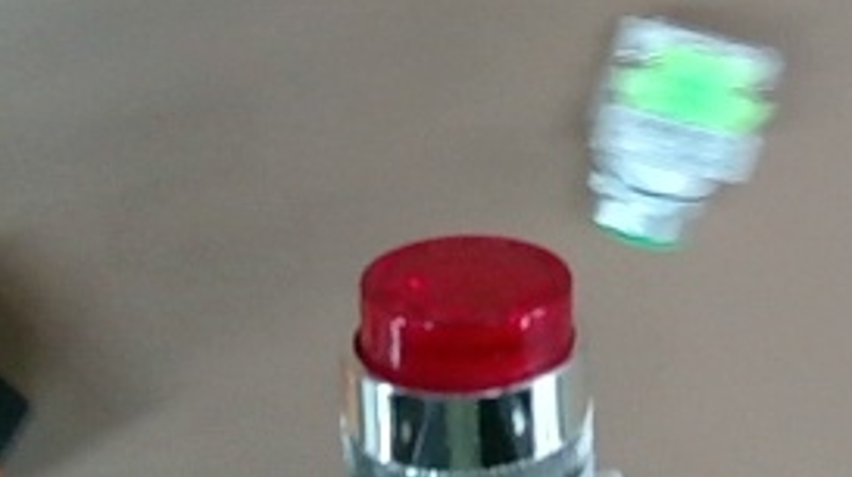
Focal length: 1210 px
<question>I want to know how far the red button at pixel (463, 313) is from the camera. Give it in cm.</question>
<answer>12.4 cm</answer>
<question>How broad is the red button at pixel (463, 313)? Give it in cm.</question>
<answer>2.2 cm</answer>
